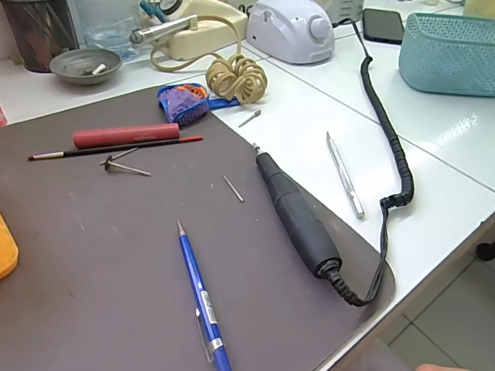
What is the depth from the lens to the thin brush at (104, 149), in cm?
37.8
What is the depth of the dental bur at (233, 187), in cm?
34.2
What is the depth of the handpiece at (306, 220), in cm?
30.5
